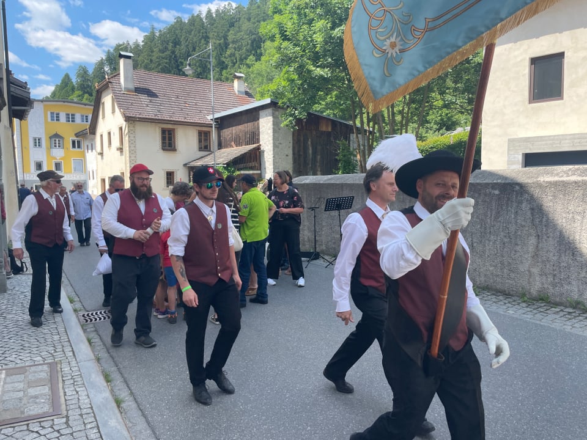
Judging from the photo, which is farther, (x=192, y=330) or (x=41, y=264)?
(x=41, y=264)

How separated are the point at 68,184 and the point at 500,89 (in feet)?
189

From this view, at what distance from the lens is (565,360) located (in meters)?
4.41

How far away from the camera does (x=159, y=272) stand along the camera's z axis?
17.6 feet

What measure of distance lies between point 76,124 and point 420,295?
230ft

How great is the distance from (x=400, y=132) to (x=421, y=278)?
2137cm

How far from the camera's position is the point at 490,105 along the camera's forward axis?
1653 centimetres

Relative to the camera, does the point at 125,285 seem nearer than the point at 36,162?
Yes

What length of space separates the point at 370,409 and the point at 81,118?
6960 centimetres

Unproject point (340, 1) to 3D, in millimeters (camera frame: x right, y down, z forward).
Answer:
(2053, -9596, 19922)

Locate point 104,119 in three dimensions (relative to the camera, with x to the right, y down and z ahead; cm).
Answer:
(-1460, -776, 3500)

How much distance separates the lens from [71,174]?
6153cm

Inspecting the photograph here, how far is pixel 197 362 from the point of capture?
148 inches

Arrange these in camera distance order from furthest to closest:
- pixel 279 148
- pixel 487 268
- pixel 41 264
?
pixel 279 148 > pixel 487 268 > pixel 41 264

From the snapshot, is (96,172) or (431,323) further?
(96,172)

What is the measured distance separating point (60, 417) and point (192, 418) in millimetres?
984

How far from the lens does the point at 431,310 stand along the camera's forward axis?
2176 mm

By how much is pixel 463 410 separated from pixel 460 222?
1.00 meters

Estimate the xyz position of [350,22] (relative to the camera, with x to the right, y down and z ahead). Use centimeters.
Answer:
(28, -99, 228)

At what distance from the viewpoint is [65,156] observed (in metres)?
61.9

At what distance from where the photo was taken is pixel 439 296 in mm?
2027

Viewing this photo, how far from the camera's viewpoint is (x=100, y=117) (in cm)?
3609

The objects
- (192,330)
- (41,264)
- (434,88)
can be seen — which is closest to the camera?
(192,330)
